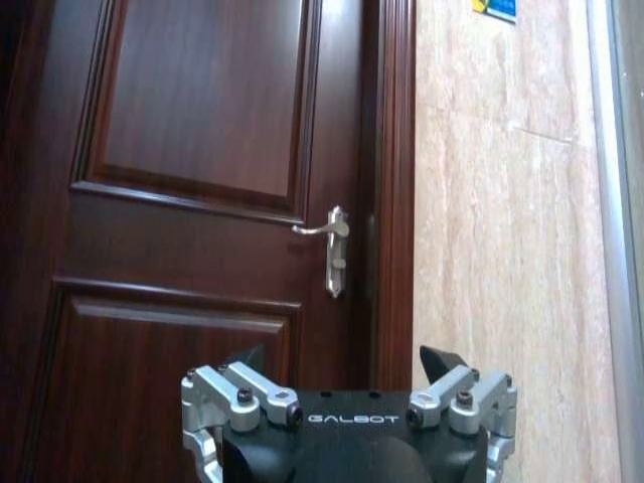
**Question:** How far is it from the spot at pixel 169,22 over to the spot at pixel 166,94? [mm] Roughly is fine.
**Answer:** about 123 mm

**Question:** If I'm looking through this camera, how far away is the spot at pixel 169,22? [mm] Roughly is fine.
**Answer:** about 689 mm

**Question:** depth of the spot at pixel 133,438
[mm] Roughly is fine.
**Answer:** about 572 mm

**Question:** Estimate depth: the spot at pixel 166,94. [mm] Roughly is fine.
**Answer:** about 667 mm

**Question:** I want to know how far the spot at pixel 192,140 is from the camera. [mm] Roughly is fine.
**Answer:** about 667 mm

